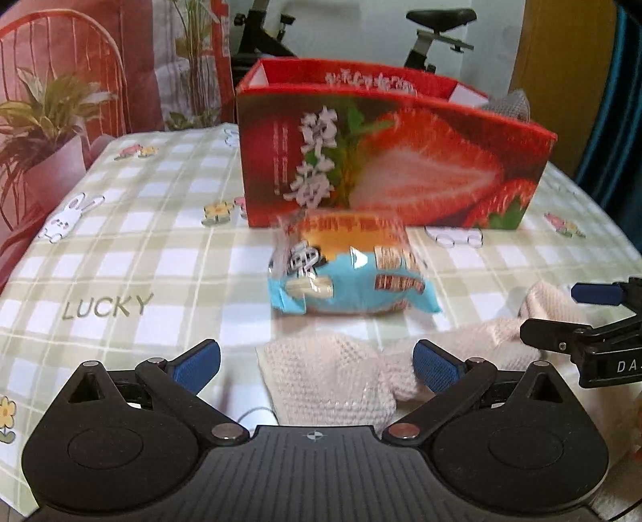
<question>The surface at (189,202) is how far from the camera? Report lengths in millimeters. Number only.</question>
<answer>301</answer>
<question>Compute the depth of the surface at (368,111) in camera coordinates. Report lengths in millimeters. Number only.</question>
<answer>199</answer>
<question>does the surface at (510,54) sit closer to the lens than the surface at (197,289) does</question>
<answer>No.</answer>
